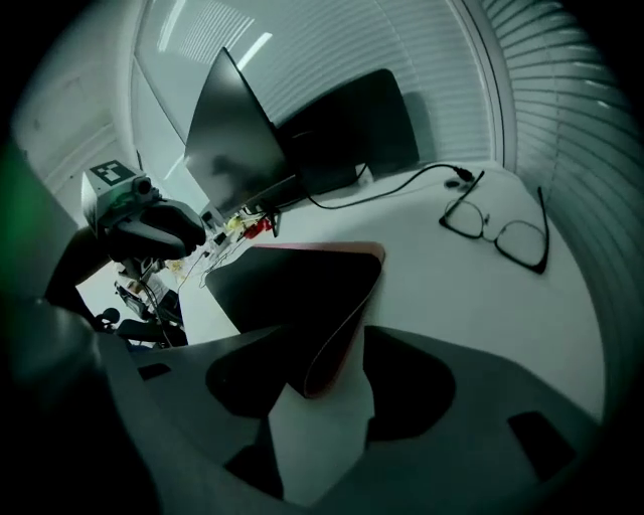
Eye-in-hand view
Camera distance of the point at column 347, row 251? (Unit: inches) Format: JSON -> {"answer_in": 9.4}
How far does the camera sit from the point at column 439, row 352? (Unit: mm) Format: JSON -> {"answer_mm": 47}
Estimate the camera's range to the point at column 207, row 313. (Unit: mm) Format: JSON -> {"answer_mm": 356}
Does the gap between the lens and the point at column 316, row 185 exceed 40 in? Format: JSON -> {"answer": false}
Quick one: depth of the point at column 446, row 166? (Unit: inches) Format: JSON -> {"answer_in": 8.4}
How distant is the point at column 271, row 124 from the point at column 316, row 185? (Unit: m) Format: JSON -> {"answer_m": 0.258}
